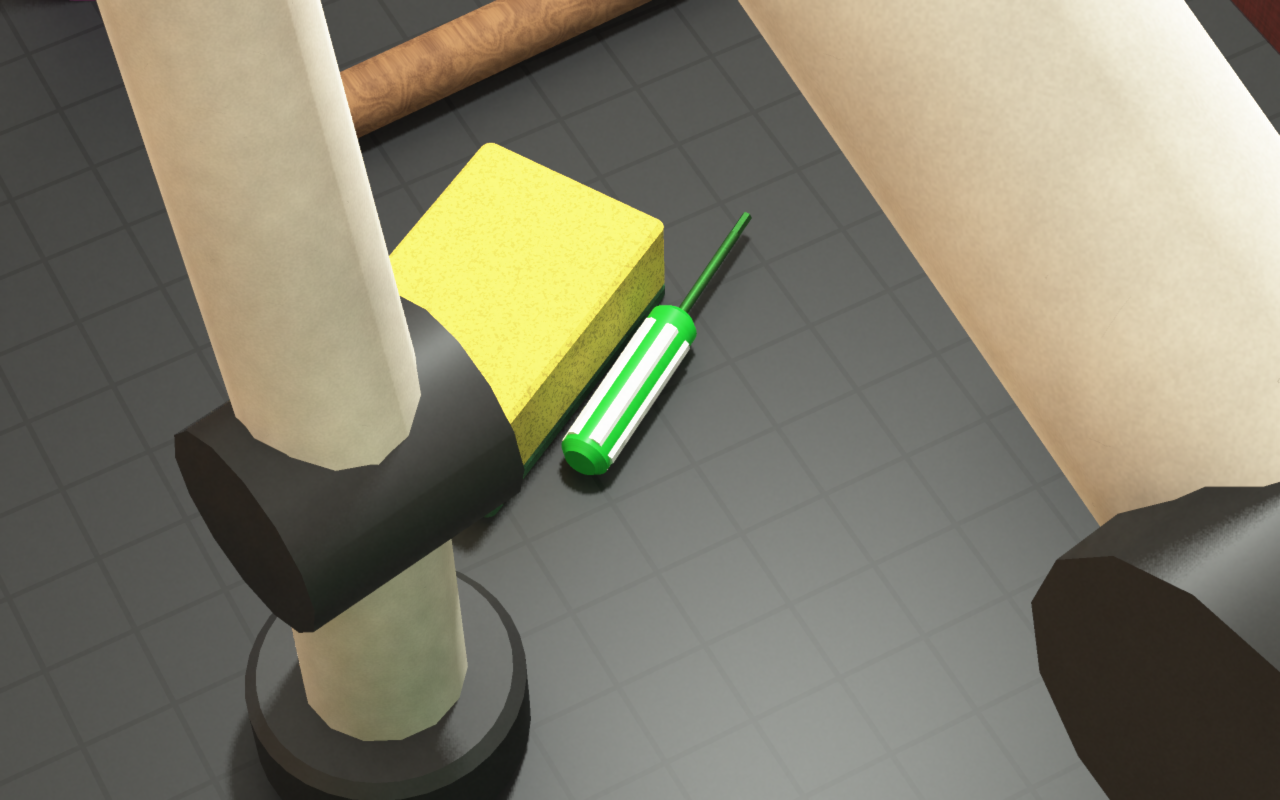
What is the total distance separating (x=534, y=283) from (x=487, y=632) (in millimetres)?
136

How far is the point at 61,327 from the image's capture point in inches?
42.29

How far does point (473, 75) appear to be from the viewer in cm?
112.2

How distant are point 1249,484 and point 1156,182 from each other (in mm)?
42

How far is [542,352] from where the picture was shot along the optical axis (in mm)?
1013

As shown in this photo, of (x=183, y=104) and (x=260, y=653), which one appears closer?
(x=183, y=104)

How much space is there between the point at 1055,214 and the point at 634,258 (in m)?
0.631

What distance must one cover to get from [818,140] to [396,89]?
15.5 cm

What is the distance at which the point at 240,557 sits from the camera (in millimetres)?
863

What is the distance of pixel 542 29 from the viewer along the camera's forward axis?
1.128 meters

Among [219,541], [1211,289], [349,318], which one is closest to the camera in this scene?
[1211,289]

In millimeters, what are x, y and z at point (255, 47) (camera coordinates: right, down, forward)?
(-91, -83, 722)

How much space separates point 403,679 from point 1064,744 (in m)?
0.215

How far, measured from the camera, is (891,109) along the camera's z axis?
418 millimetres

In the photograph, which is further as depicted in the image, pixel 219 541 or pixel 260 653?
pixel 260 653

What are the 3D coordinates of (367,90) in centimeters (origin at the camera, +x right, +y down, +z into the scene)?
(-9.9, -11.2, 110.5)

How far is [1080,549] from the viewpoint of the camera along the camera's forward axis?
16.26 inches

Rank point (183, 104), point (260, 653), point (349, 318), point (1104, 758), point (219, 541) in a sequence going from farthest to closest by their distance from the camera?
1. point (260, 653)
2. point (219, 541)
3. point (349, 318)
4. point (183, 104)
5. point (1104, 758)

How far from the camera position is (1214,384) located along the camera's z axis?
1.328 ft

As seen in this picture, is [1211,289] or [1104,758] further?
[1104,758]

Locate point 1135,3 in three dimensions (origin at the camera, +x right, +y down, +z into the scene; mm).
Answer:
(68, -54, 415)

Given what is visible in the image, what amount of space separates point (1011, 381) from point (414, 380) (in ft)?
1.364

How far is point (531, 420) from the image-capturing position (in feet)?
3.327
